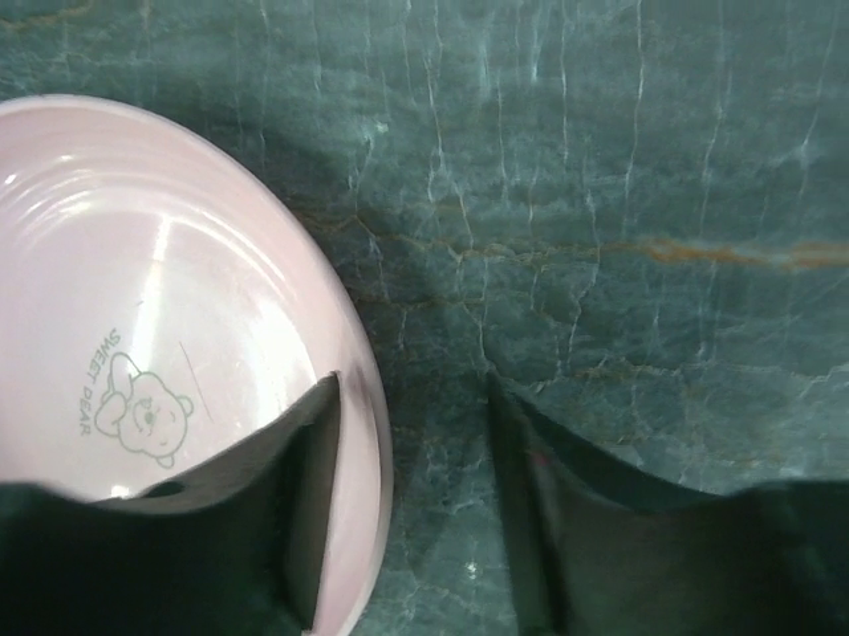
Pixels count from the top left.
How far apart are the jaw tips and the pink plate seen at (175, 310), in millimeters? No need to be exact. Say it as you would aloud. Eighty-four millimetres
